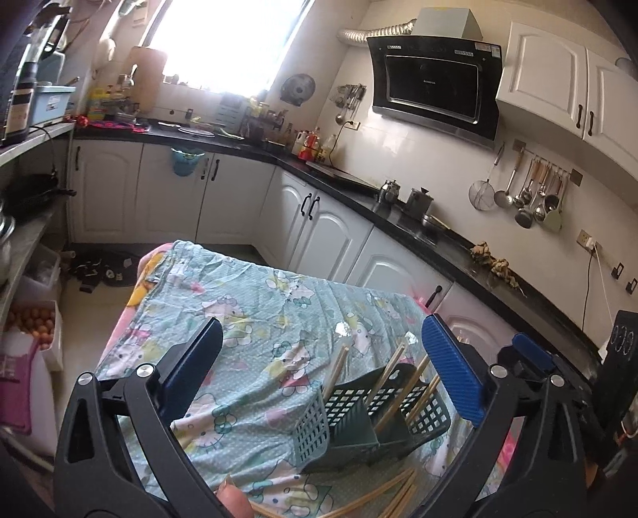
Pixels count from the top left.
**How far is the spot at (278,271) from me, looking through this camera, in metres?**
roughly 0.629 m

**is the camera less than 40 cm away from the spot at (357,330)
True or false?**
false

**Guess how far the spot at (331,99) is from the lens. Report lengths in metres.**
roughly 1.851 m

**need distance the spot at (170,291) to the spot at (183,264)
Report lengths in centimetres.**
roughly 8.8 cm

